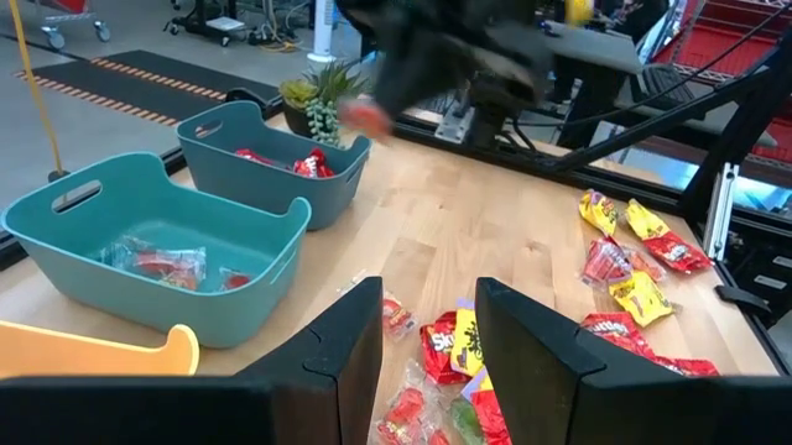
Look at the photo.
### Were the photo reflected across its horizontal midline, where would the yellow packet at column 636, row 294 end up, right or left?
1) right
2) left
1

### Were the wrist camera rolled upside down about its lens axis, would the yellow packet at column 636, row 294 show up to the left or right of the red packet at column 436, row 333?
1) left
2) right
1

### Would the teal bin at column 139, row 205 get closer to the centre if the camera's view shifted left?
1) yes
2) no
1

